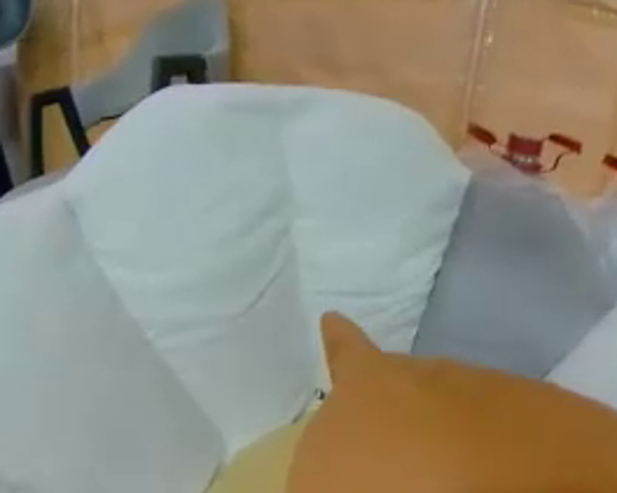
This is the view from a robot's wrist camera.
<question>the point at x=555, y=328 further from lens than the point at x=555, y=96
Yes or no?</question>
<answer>no</answer>
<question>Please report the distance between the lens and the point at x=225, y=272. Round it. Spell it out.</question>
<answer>thirty-nine centimetres</answer>
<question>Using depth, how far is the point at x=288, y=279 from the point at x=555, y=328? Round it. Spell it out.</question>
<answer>thirty-three centimetres</answer>
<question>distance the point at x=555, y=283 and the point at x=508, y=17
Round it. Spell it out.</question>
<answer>sixty centimetres</answer>
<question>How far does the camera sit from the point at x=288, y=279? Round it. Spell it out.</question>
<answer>forty-one centimetres</answer>
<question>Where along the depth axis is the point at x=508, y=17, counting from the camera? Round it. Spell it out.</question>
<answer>sixty-two centimetres</answer>
